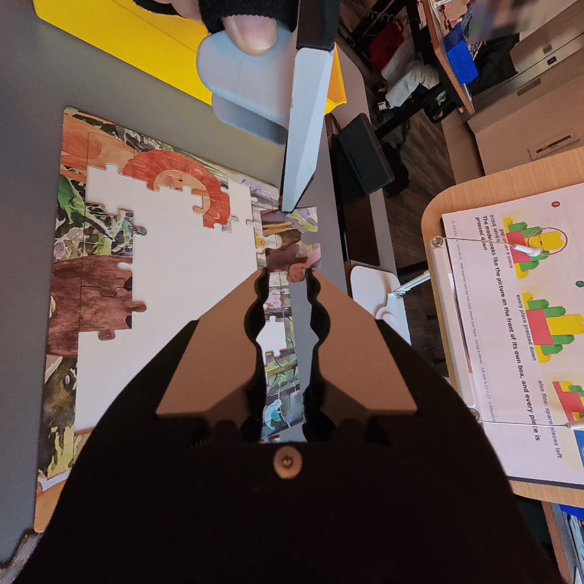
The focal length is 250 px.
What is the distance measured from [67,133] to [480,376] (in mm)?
440

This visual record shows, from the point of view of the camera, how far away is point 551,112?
4.744 meters

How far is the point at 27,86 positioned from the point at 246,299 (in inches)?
10.02

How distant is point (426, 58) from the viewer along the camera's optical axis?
166.2 cm

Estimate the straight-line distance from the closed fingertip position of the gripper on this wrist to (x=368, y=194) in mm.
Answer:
411

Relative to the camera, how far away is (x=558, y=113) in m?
4.669

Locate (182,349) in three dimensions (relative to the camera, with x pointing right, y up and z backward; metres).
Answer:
(-0.036, -0.019, -0.082)

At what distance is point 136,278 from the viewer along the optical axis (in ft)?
0.674

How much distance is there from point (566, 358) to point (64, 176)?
46.5 centimetres

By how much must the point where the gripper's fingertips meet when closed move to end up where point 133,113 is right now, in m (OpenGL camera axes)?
(-0.150, 0.157, -0.080)

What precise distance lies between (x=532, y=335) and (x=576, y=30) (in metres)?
7.383

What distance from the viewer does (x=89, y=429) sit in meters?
0.169

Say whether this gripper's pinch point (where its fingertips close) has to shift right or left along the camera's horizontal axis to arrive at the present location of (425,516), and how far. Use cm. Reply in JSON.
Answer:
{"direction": "right", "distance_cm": 2.5}

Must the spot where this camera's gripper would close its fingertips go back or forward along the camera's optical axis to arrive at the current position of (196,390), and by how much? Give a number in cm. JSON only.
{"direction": "back", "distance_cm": 8.4}

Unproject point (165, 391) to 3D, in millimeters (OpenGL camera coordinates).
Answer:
(-35, -28, -69)

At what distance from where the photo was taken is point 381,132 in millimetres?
2154

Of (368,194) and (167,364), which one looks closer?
(167,364)

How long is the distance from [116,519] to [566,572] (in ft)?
5.976

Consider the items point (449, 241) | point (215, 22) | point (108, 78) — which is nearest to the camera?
point (215, 22)

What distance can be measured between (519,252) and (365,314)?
27.7 centimetres

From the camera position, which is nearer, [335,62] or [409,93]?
[335,62]

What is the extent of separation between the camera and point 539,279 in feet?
0.828

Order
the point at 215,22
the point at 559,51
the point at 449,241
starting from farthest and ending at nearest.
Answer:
the point at 559,51
the point at 449,241
the point at 215,22

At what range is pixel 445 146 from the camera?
4.215 metres

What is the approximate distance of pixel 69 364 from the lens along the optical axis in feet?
0.553

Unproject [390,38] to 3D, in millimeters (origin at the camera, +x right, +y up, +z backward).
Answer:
(992, 2555, -2469)

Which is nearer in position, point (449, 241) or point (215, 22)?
point (215, 22)
